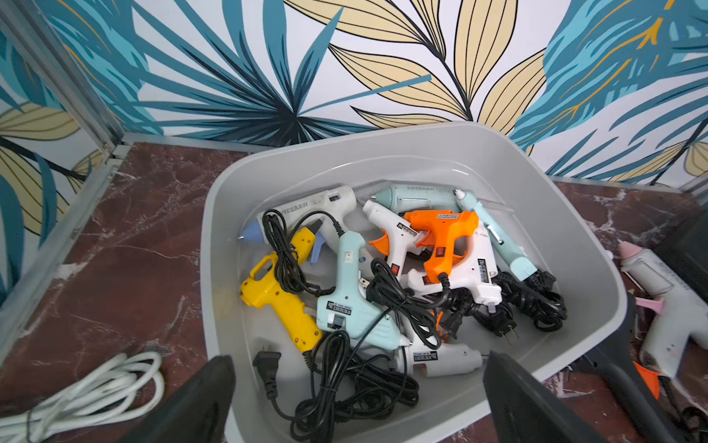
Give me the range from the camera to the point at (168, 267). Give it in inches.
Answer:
13.7
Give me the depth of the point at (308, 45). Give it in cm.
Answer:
35.9
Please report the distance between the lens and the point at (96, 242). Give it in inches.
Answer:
13.8
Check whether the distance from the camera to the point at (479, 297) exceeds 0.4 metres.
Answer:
No
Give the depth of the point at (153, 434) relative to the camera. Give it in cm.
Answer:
6.3
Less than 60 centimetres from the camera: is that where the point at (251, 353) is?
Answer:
Yes
